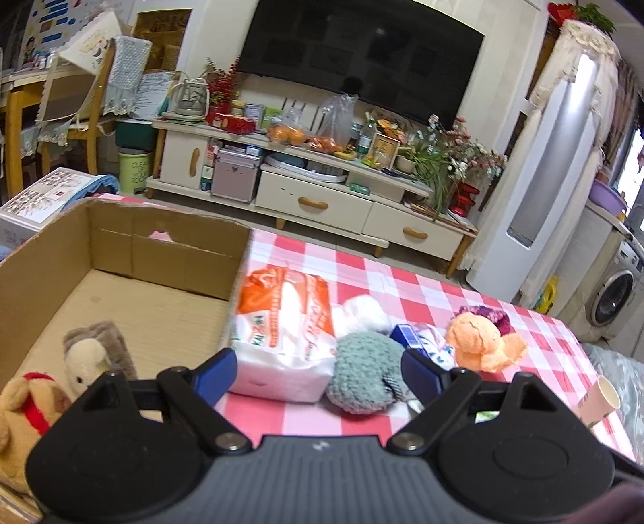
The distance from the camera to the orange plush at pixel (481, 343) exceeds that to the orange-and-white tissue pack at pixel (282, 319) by 3.4 inches.
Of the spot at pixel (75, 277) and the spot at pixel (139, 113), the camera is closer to the spot at pixel (75, 277).
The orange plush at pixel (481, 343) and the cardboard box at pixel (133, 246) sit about 17.1 inches from each other.
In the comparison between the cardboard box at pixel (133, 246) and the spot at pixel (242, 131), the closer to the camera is the cardboard box at pixel (133, 246).
